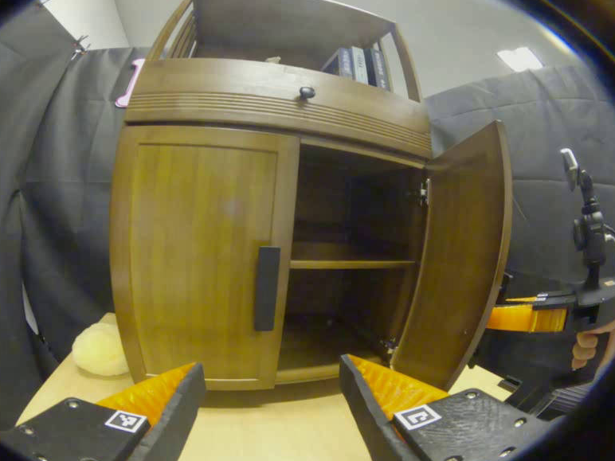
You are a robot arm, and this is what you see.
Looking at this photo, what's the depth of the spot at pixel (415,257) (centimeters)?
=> 50.4
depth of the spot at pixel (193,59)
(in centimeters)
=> 29.9
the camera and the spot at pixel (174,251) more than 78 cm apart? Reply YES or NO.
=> NO.
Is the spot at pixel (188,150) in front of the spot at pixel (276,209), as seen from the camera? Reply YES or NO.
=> YES.
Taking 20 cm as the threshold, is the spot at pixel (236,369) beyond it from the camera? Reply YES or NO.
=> YES.
